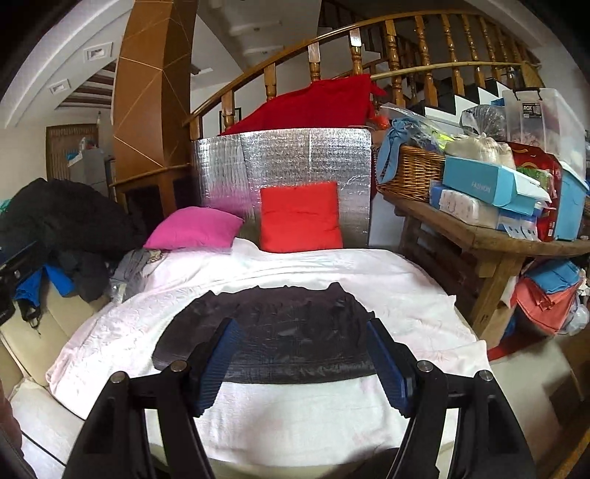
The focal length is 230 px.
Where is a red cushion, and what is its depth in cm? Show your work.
Pixel: (299, 217)
Edge pixels: (261, 220), (338, 214)
Size in pixels = √((338 − 261)² + (220 − 214)²) = 77 px
Real size ≈ 38.6 cm
Depth = focal length × real size / size in pixels = 230 × 38.6 / 77 = 115.3 cm
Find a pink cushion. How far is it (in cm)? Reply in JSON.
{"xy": [193, 227], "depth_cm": 82.8}
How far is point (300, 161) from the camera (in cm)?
112.0
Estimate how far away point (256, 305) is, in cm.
54.4
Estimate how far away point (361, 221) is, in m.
1.25
